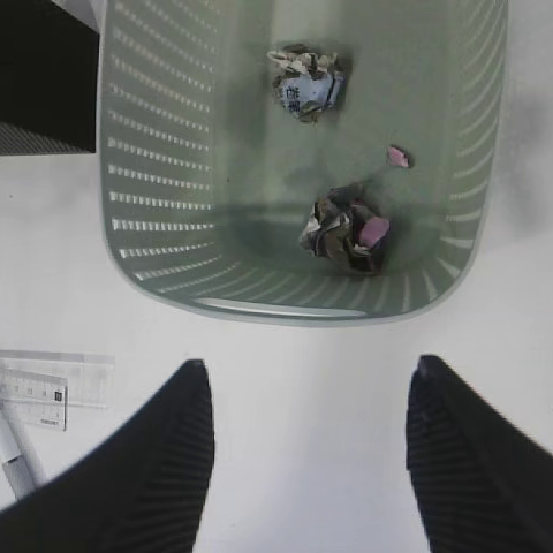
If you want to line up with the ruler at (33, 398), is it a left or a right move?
Left, I think.
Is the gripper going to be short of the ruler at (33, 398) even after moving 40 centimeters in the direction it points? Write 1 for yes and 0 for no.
0
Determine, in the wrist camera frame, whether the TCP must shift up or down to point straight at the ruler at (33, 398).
Direction: down.
